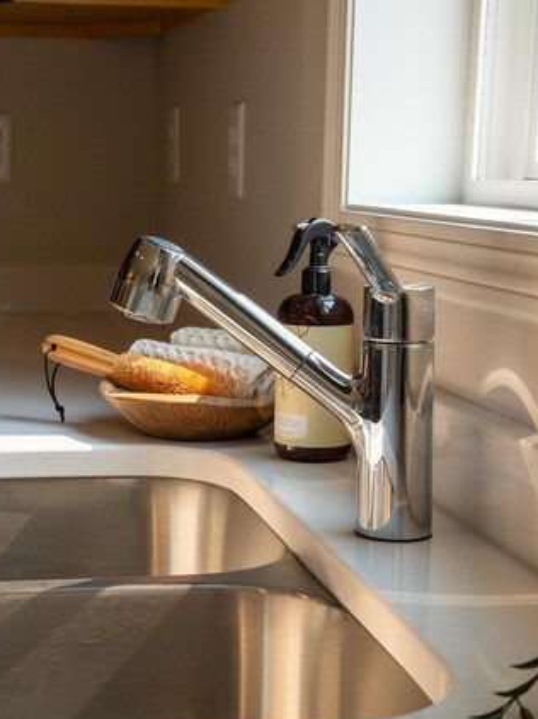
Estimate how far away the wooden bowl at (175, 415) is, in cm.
144.4
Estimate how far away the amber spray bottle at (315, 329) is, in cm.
134.2
